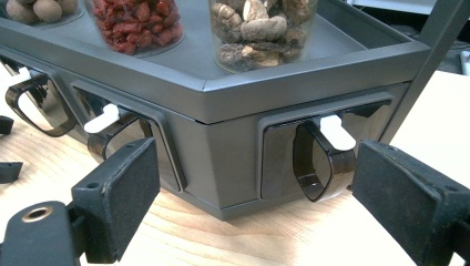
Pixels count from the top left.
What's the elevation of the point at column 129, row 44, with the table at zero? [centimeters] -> 14.0 cm
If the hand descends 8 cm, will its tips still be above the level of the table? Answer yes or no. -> Yes
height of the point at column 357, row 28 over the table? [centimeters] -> 13.6 cm
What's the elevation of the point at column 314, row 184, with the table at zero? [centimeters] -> 6.0 cm
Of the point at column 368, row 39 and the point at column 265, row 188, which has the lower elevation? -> The point at column 265, row 188
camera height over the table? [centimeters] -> 21.7 cm
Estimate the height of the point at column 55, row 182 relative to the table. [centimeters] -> 0.0 cm
